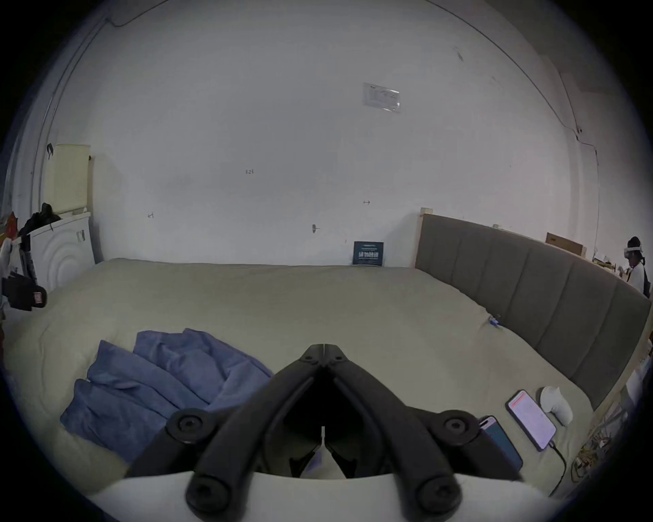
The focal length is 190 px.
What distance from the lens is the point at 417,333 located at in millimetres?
452

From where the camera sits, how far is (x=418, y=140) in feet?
2.965

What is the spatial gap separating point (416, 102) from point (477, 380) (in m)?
1.349

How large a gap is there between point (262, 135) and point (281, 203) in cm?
36.8

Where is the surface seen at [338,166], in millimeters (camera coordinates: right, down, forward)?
(58, -480, 899)

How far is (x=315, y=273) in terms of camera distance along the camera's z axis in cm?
86.9

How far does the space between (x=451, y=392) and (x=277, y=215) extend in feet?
3.132

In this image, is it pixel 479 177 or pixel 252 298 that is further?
pixel 479 177

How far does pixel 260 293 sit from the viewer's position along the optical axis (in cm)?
64.0

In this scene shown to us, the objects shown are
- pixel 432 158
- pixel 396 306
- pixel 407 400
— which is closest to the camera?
pixel 407 400

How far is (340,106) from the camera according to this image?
0.795m

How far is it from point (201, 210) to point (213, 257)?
0.257m

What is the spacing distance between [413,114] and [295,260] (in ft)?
3.640

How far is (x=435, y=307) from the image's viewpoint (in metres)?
0.565

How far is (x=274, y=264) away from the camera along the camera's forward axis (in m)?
1.002

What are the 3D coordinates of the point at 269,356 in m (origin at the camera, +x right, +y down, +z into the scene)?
(-0.122, 0.202, 0.369)

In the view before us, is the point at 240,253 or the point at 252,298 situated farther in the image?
the point at 240,253

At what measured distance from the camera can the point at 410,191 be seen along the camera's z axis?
99.5 cm

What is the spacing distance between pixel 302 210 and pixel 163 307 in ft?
2.442

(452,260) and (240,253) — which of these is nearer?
(452,260)

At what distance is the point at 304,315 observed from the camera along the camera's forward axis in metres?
0.533

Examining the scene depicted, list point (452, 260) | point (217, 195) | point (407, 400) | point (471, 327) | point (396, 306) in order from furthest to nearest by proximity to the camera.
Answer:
point (217, 195) > point (452, 260) > point (396, 306) > point (471, 327) > point (407, 400)

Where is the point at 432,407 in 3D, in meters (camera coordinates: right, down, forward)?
(0.189, 0.262, 0.246)
